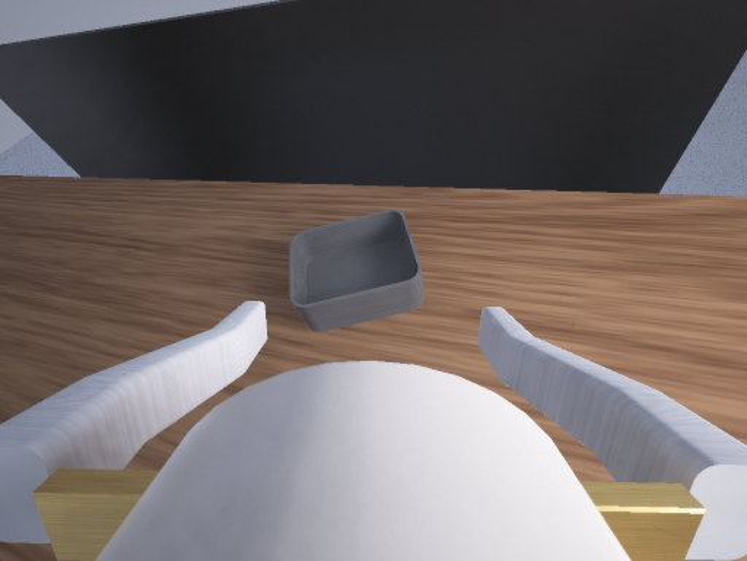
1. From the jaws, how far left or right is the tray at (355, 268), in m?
0.021 m left
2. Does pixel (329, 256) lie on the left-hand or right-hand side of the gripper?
left
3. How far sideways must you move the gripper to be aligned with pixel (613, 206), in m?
0.245 m right
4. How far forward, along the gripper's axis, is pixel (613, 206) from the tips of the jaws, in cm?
around 22.1 cm
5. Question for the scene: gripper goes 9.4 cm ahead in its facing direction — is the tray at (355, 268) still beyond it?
yes
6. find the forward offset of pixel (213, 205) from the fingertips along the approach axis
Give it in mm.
around 350 mm
